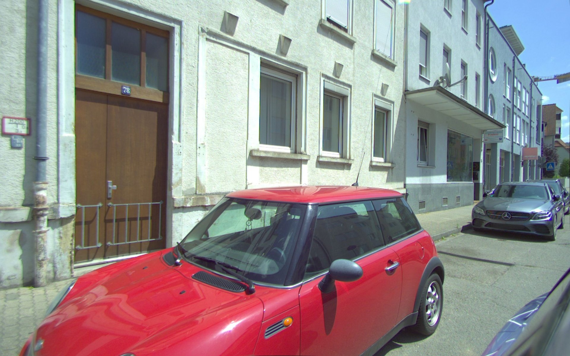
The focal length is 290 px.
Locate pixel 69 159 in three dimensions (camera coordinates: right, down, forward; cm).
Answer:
(-277, -19, 385)

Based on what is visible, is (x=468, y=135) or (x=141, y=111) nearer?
(x=141, y=111)

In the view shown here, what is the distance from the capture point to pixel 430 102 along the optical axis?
10.9m

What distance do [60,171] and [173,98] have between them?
6.15 feet

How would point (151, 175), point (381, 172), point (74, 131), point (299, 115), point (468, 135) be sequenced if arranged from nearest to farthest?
point (74, 131), point (151, 175), point (299, 115), point (381, 172), point (468, 135)

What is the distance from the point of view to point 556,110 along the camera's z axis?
5746cm

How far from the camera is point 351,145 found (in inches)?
318

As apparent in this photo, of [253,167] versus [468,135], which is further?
[468,135]

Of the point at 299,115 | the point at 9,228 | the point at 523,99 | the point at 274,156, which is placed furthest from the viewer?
the point at 523,99

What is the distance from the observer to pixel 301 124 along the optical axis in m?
6.81

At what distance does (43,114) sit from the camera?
3568mm

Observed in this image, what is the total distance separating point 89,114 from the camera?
4.20m

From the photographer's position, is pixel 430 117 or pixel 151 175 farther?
pixel 430 117

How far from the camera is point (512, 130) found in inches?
865

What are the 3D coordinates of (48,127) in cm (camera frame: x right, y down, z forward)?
(-294, -57, 373)

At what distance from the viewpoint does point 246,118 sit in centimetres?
581

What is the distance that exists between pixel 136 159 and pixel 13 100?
157 cm

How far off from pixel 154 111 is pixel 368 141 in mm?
6085

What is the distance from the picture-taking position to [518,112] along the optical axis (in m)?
23.4

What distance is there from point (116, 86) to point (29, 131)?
1221mm

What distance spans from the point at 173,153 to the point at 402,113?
8.13 m

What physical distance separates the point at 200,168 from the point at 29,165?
2239 mm

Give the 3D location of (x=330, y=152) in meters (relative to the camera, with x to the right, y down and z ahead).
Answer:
(1.29, -0.55, 7.74)
